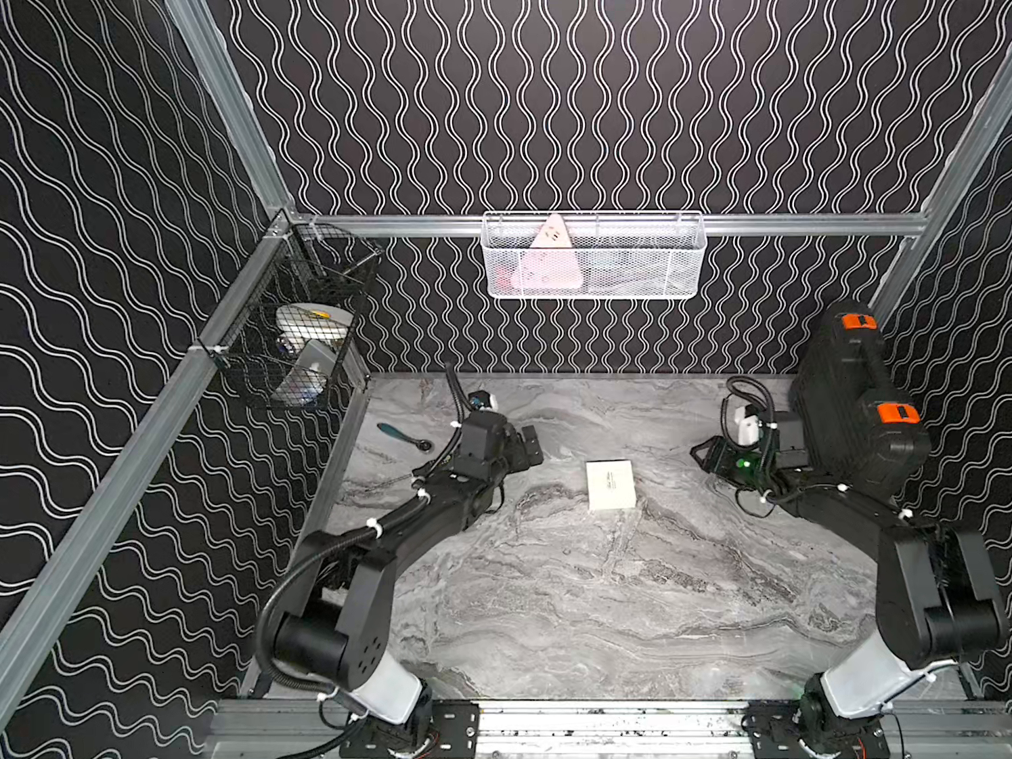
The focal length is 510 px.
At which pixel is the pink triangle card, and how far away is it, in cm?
(552, 261), 87.9 cm
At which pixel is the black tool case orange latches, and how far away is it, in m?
(865, 431), 0.814 m
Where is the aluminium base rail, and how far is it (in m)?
(262, 736), 0.771 m
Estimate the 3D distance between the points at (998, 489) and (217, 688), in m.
1.254
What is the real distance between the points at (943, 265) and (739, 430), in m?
0.500
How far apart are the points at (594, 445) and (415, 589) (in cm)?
45.9
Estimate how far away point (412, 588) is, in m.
0.901
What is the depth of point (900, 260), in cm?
100.9
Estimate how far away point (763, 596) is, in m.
0.896
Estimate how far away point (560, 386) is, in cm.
121.1
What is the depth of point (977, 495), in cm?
82.6
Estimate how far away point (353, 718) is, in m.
0.579
